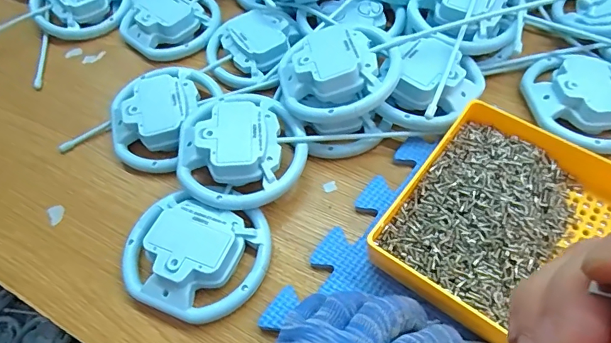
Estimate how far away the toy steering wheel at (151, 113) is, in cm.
37.2
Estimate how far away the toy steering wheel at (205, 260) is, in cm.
30.6
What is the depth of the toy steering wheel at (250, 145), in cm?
34.3
